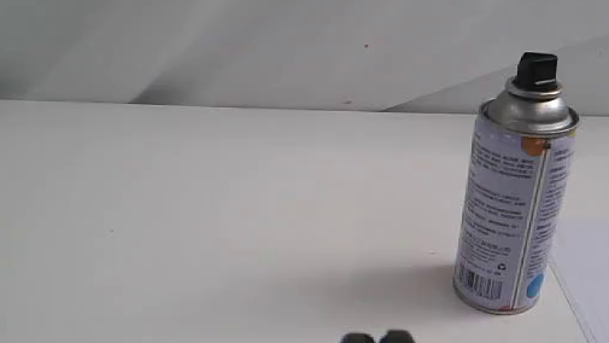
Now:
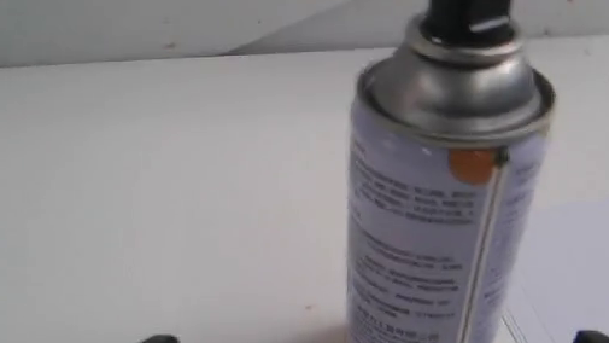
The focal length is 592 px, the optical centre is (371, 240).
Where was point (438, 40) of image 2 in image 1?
[520, 88]
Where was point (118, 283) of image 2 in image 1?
[317, 231]
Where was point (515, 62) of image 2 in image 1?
[558, 100]
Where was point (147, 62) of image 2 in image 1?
[328, 113]
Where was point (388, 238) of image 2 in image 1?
[488, 186]
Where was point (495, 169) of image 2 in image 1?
[544, 149]
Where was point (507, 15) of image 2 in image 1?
[554, 78]
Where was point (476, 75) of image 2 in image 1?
[538, 104]
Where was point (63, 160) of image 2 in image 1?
[279, 165]
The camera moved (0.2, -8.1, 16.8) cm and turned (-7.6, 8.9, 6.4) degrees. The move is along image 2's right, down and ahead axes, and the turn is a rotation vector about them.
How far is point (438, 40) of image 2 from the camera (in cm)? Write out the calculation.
In image 1: (520, 88)
Lens distortion: small
Corrected for the turn = (520, 88) rotated by (7.6, -8.9, -6.4) degrees = (407, -5)
Disparity in y = -5 - 40 = -45 px
Pixels from centre = -5 - 240 = -245 px
Depth = (focal length * move down - pixels from centre * move ahead) / disparity = (592 * (-8.1) - (-245) * 16.8) / (-45) = (-4795.2 - (-4116)) / (-45) = -679.2 / (-45) = 15.1 cm
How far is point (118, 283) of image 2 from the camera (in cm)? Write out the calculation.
In image 1: (317, 231)
Lens distortion: small
Corrected for the turn = (317, 231) rotated by (7.6, -8.9, -6.4) degrees = (216, 162)
Disparity in y = 162 - 283 = -121 px
Pixels from centre = 162 - 240 = -78 px
Depth = (focal length * move down - pixels from centre * move ahead) / disparity = (592 * (-8.1) - (-78) * 16.8) / (-121) = (-4795.2 - (-1310.4)) / (-121) = -3484.8 / (-121) = 28.8 cm
